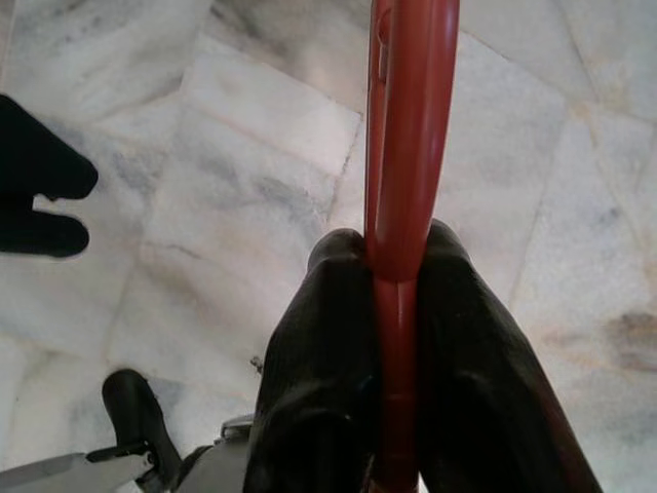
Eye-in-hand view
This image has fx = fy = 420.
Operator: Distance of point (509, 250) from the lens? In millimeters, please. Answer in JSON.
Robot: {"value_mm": 680}
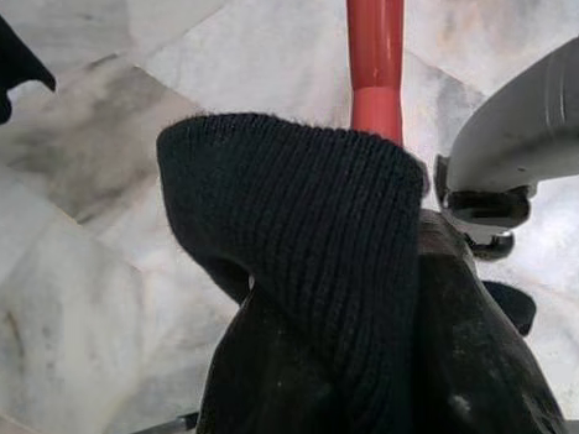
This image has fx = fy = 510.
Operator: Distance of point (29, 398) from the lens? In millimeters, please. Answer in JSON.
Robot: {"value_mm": 880}
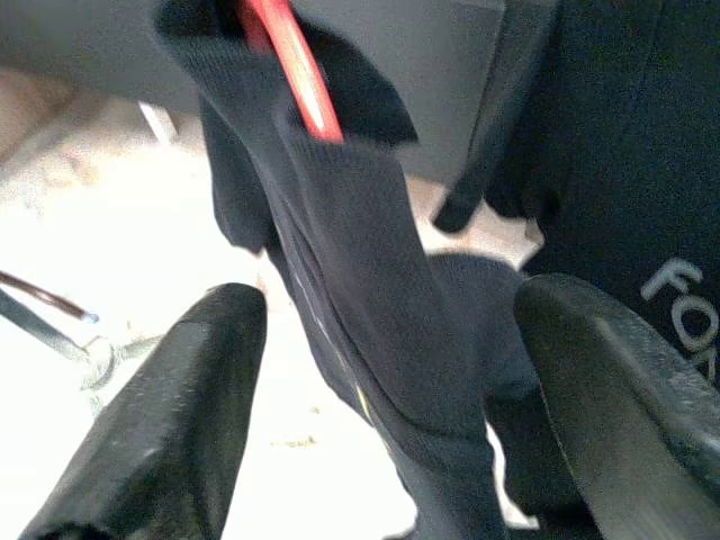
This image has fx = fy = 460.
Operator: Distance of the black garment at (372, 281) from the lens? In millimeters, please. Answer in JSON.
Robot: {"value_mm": 90}
